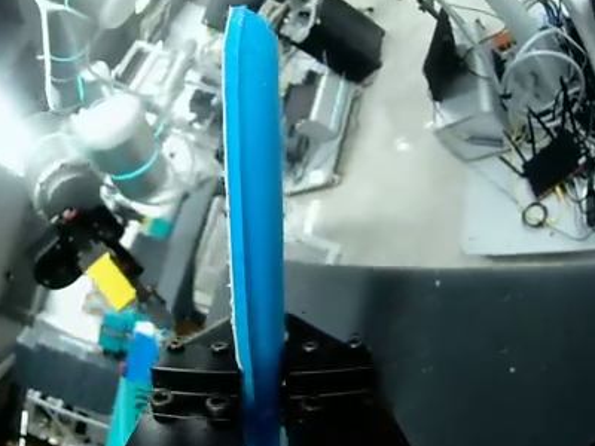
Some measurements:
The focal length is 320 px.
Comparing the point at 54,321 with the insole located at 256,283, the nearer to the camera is the insole located at 256,283.
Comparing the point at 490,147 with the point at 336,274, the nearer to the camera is the point at 336,274.
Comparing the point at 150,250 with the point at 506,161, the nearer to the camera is the point at 506,161.
